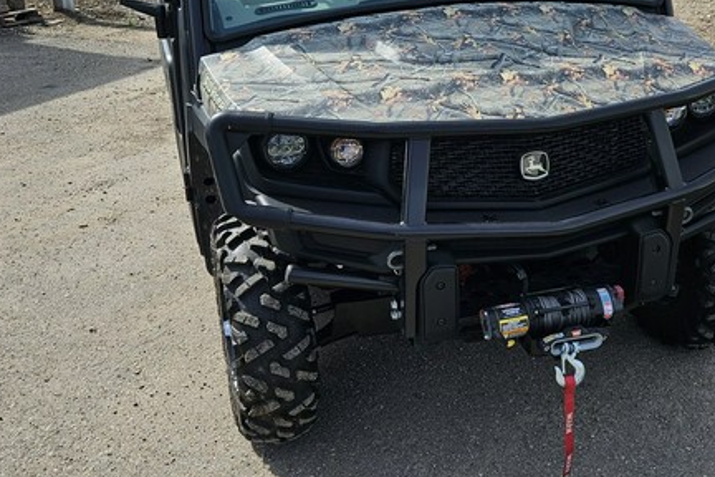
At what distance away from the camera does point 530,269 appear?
2.98 m

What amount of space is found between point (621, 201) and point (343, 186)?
863 mm

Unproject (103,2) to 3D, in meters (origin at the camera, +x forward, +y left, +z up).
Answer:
(13.14, 3.51, 3.30)

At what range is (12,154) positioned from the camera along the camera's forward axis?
689 centimetres

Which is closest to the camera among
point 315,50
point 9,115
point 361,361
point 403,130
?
point 403,130

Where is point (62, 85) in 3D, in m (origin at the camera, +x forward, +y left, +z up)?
(8.81, 2.71, 1.43)

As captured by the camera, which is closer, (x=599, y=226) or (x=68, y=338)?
(x=599, y=226)

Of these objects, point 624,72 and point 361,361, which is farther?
point 361,361

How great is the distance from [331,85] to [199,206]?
4.36ft

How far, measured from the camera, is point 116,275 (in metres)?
4.86

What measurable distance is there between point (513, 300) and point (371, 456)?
2.76 feet

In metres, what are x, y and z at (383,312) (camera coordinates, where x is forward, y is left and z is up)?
(3.11, -0.09, -0.24)

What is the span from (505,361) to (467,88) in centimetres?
142

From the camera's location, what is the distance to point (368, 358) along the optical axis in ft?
12.7

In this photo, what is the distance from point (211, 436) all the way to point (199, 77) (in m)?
1.31

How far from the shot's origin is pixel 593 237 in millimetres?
2835

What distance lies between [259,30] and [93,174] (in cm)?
334

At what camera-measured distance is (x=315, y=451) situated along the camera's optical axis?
338cm

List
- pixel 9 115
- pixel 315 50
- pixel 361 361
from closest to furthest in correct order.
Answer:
pixel 315 50, pixel 361 361, pixel 9 115

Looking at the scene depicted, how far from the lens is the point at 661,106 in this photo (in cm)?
274

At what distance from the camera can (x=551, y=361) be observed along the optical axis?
3.74 m

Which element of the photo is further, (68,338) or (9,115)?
(9,115)

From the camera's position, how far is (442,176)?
2771 millimetres
